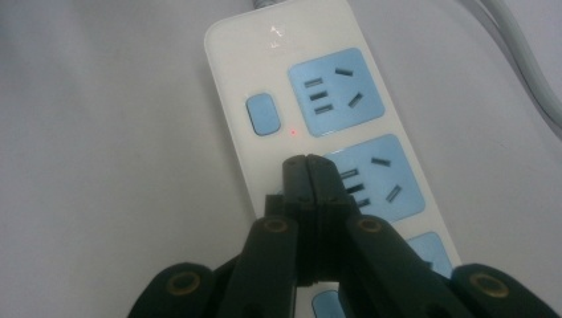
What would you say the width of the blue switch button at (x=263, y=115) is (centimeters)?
1.2cm
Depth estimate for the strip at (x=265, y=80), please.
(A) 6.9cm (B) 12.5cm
B
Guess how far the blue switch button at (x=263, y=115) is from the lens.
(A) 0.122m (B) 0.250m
A
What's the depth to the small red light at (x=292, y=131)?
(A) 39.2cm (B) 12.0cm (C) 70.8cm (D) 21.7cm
B
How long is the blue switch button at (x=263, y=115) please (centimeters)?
1.9cm
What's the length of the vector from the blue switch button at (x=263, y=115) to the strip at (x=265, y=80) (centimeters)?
1.6cm
